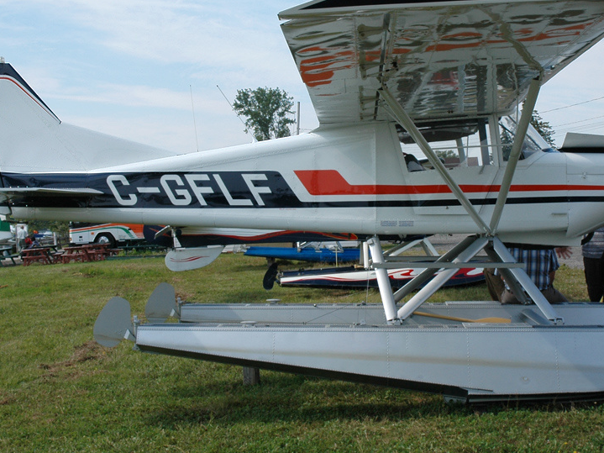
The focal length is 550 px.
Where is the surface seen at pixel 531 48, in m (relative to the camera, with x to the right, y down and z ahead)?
(1.80, -1.40, 4.21)

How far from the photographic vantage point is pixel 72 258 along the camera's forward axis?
25.7 meters

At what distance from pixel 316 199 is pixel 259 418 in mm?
2217

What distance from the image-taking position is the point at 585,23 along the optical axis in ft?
12.4

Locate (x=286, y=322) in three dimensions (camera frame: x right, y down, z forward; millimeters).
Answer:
(-167, 1040, 6050)

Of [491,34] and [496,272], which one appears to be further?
[496,272]

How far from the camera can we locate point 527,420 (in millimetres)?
4150

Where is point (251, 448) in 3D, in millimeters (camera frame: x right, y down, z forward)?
(-349, 1554, 3926)

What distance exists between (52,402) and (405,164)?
4.02 meters

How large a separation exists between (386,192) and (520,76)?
166cm

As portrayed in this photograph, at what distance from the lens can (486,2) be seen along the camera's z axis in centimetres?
329

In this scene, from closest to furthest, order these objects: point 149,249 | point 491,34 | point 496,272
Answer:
1. point 491,34
2. point 496,272
3. point 149,249

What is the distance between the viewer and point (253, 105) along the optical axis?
173ft

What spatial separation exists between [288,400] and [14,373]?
3.23 metres

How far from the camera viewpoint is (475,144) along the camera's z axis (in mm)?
5570

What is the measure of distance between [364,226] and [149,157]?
2567 mm

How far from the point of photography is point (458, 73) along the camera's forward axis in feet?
15.4

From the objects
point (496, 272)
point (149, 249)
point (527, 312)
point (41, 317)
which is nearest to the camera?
point (527, 312)

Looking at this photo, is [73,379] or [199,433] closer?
[199,433]

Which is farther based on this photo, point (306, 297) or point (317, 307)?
point (306, 297)

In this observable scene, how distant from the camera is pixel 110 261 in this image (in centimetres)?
2344

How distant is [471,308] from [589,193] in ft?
5.73

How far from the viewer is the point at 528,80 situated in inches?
194
